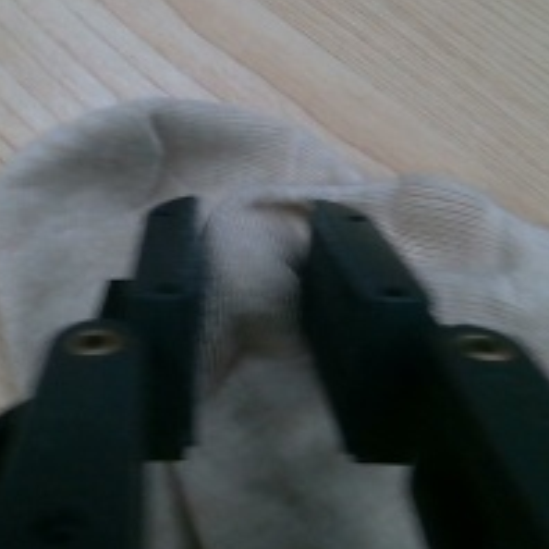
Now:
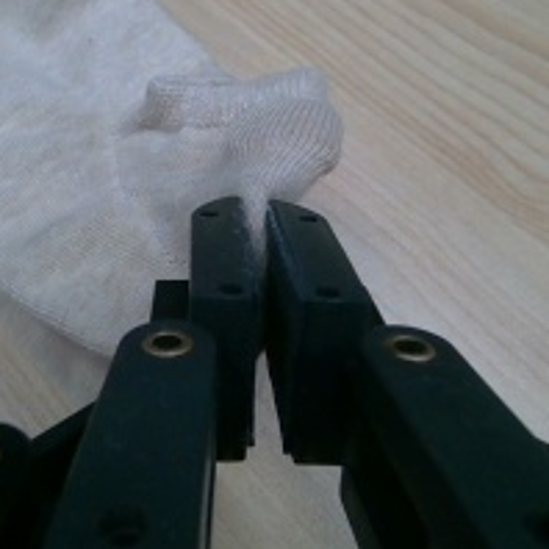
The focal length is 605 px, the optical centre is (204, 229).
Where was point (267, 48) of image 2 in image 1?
out of view
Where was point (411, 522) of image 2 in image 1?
on the gripper
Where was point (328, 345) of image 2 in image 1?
on the gripper
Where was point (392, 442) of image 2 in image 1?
on the gripper
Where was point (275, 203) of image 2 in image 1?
on the gripper
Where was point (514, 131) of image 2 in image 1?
hidden
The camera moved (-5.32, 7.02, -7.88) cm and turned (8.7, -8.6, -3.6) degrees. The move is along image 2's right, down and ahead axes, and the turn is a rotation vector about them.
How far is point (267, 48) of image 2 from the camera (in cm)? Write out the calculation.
In image 1: out of view, so can't triangulate
Depth by eye ~ 20.4 cm
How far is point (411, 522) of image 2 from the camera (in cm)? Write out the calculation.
In image 1: it moves with the camera, so can't triangulate
Depth by eye ~ 5.9 cm
